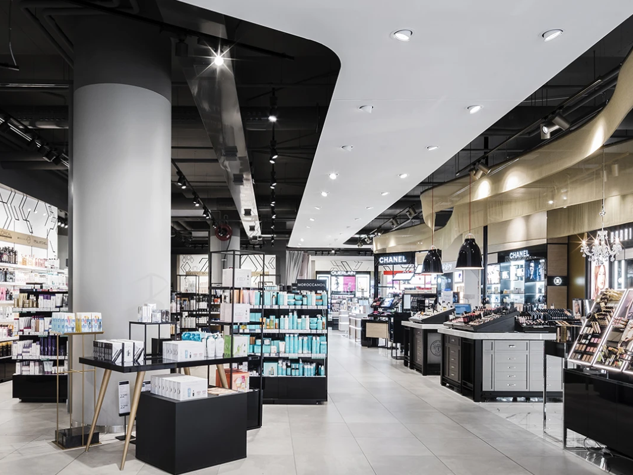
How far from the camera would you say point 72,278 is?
6.61 meters

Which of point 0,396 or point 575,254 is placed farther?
point 575,254

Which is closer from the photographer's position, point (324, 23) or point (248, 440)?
point (324, 23)

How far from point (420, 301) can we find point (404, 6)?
14.2 metres

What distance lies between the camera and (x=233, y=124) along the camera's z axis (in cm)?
768

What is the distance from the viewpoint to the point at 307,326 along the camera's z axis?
8686 millimetres

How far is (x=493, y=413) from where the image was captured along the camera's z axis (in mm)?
8103

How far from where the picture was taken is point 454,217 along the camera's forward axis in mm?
14877

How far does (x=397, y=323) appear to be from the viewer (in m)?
15.5

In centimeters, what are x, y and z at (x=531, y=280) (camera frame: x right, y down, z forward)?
(510, 103, 1527)

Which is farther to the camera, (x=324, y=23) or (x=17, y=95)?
(x=17, y=95)

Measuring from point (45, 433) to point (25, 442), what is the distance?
0.38 meters

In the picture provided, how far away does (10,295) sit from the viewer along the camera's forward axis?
36.3 ft

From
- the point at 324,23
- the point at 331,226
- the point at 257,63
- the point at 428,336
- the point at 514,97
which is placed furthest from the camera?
the point at 331,226

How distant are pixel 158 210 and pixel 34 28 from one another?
8.48ft

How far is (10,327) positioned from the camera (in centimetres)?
1070

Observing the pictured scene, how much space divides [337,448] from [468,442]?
137 cm

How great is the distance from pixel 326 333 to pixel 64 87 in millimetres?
4849

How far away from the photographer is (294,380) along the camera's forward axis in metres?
8.68

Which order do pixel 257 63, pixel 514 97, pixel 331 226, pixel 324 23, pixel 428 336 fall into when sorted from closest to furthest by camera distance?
pixel 324 23
pixel 514 97
pixel 257 63
pixel 428 336
pixel 331 226

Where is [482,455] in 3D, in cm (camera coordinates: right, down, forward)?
(154, 204, 593)

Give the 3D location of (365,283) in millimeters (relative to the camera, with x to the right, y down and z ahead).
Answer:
(2501, 2389, 32352)

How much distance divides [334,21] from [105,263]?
3.50 m
